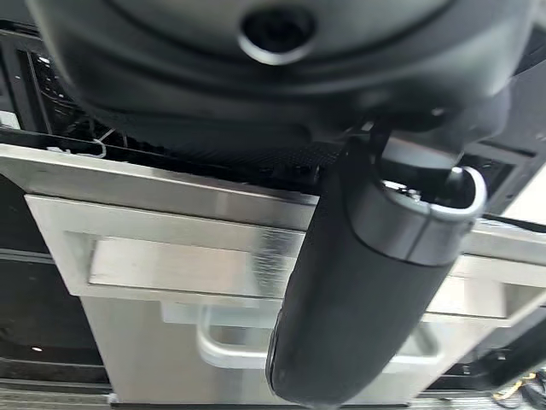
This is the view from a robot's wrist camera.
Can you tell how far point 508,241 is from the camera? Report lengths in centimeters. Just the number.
15.8
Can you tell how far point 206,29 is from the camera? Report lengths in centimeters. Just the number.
4.1
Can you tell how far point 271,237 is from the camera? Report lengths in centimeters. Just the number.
12.9
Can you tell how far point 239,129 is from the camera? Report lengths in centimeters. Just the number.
6.0
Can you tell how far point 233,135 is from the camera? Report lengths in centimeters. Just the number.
6.2
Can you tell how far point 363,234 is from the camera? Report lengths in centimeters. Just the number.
6.3
